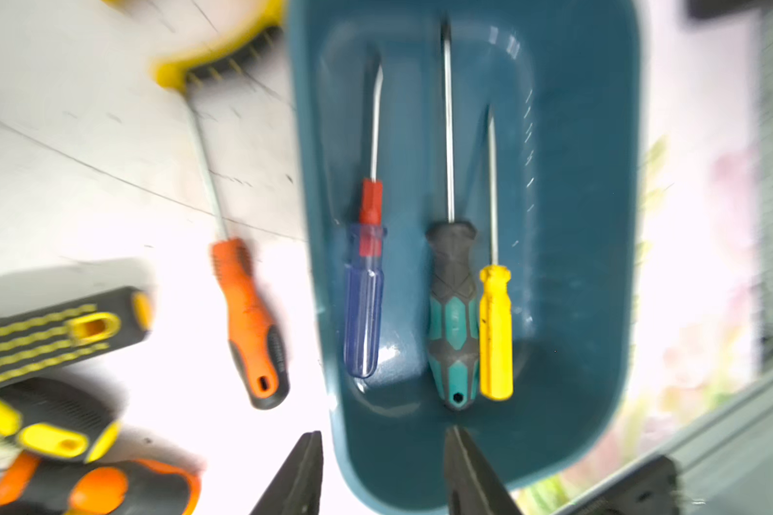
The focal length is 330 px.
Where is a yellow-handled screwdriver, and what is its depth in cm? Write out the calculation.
Location: (495, 345)
Endpoints: (494, 124), (496, 399)
Apparent size = sqrt((496 - 494)^2 + (399 - 124)^2) = 275 px
True size: about 15.1 cm
Depth = focal length * true size / apparent size = 330 * 15.1 / 275 = 18.1 cm
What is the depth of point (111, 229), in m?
0.154
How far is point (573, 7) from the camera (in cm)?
16.1
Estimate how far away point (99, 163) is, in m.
0.149
